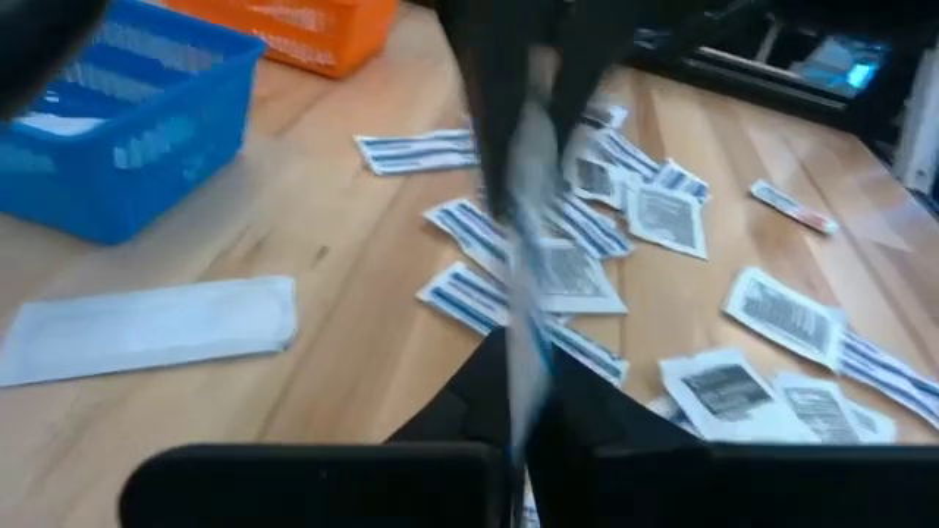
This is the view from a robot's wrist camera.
TCP line-up move for the orange tray @ 324,35 (millimetres; positive means left and down) ... [110, -94]
remaining stroke from the jaw tips to the plain white packet @ 115,332 (millimetres) ... 50
left or right from the fingertips to the plain white packet @ 115,332 ... left
the blue-striped packet @ 592,229 left/right of gripper ... right
the orange tray @ 324,35 forward distance from tips along the approach axis (millimetres) ... 255
